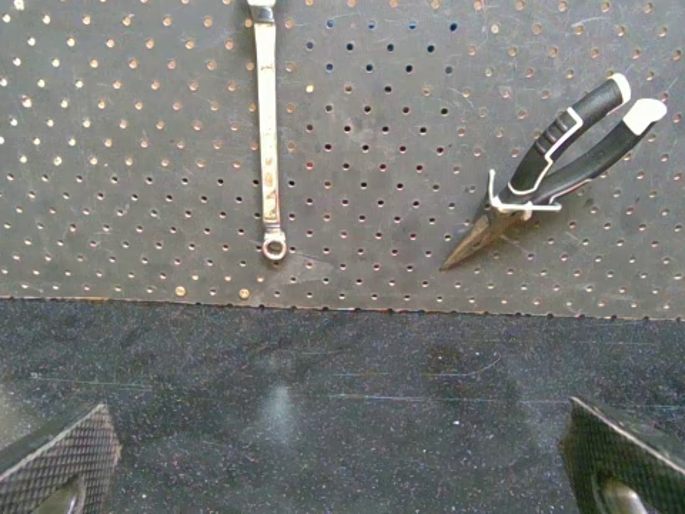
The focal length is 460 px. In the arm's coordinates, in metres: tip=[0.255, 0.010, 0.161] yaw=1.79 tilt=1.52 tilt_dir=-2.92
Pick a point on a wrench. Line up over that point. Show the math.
Wrench: at (266, 129)
Spot straight below the gripper: below the image
Gap right in the image: about -0.057 m
Gap up in the image: about 0.245 m
Image right, in the arm's axes = (cos(yaw), sin(yaw)) = (cos(1.79), sin(1.79)) = (-0.217, 0.976)
Image up, in the arm's axes = (-sin(yaw), cos(yaw)) = (-0.976, -0.217)
Move = gap right * image right + gap up * image up = -0.057 * (-0.217, 0.976) + 0.245 * (-0.976, -0.217) = (-0.227, -0.109) m
New position = tip + move = (0.255, 0.010) + (-0.227, -0.109) = (0.028, -0.099) m
Length of the move = sqrt((-0.227)^2 + (-0.109)^2) = 0.252 m
Lined up already (within 0.02 m)? 0.252 >= 0.02, so no
